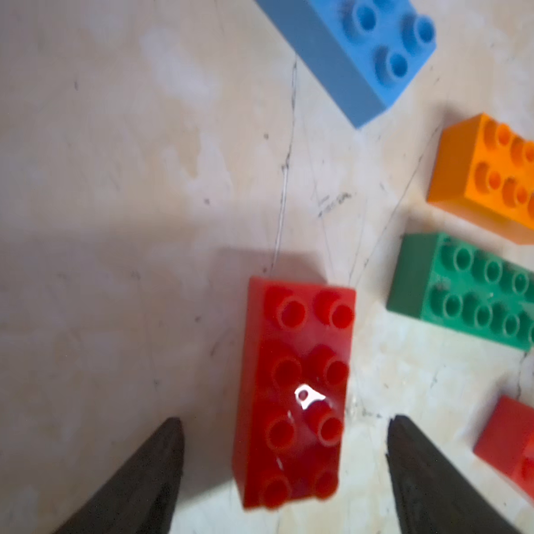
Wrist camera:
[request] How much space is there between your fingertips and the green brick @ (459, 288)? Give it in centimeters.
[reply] 7.9
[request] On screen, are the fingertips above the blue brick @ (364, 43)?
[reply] no
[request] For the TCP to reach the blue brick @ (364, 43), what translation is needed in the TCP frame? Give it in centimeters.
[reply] right 2.5, up 10.3, forward 5.1
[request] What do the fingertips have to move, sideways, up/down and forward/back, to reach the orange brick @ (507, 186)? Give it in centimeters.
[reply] right 8.8, up 6.0, forward 5.6
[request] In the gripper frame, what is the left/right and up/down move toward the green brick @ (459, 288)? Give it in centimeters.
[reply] right 6.5, up 3.0
